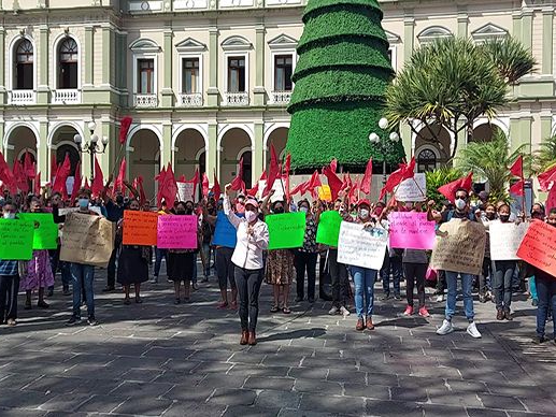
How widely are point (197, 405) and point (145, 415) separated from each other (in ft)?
1.52

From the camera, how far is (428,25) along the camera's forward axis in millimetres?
30784

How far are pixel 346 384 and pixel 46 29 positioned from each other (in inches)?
1276

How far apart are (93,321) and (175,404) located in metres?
3.70

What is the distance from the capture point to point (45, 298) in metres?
10.5

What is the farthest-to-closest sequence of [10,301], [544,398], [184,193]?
1. [184,193]
2. [10,301]
3. [544,398]

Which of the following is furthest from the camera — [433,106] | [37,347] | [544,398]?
[433,106]

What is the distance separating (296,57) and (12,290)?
26247 millimetres

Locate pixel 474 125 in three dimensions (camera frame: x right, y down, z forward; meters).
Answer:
(10.08, -4.27, 30.24)

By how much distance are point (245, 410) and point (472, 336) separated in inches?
159

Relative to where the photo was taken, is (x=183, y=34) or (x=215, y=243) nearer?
(x=215, y=243)

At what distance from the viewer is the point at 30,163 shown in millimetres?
17409

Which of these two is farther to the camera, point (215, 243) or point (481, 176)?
point (481, 176)

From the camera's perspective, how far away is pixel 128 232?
31.8 feet

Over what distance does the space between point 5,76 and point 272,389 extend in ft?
109

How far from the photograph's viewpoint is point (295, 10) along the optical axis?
31946mm

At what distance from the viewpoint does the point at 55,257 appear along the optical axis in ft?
37.4

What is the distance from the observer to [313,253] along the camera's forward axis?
33.7ft

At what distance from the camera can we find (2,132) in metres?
33.4

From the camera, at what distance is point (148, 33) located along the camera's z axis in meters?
33.7

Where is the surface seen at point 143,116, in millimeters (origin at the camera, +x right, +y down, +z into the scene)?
(-7730, -5288, 33781)

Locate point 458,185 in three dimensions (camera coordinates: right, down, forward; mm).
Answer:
(3173, -406, 10362)

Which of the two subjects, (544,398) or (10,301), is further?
(10,301)
